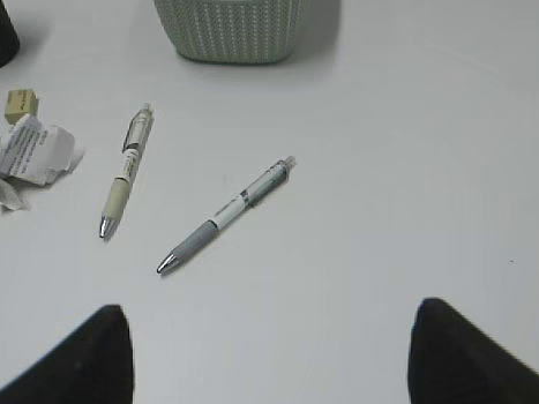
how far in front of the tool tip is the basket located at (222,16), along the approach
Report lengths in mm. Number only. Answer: 416
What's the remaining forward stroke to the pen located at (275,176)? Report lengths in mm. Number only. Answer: 315
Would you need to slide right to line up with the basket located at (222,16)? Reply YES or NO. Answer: NO
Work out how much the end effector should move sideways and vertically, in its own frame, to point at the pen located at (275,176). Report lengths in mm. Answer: 7 to the right, 72 down
